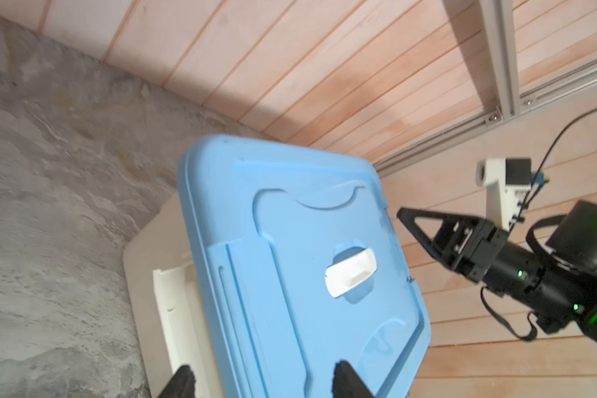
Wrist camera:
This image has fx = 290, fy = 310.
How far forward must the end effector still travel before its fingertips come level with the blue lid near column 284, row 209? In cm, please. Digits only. 14.3
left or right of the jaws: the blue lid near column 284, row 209 right
